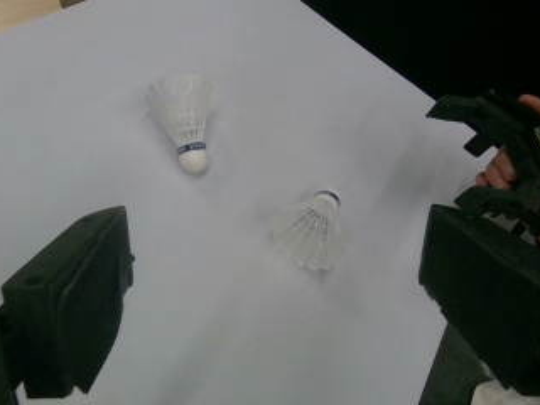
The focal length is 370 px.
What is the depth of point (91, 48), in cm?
36.5
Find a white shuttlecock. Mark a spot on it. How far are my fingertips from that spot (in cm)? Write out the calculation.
Where the fingertips would meet: at (271, 227), depth ≈ 11.4 cm
White shuttlecock: at (178, 95), depth ≈ 31.3 cm
Ahead = object depth - fingertip depth = 31.3 - 11.4 = 19.9 cm
Right of the fingertips ≈ -6.3 cm
Down from the fingertips ≈ -9.9 cm
Straight-line distance = sqrt(ahead^2 + right^2 + down^2) = sqrt(19.9^2 + (-6.3)^2 + (-9.9)^2) = 23.1 cm
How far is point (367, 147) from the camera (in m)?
0.422
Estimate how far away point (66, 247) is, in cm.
7.4
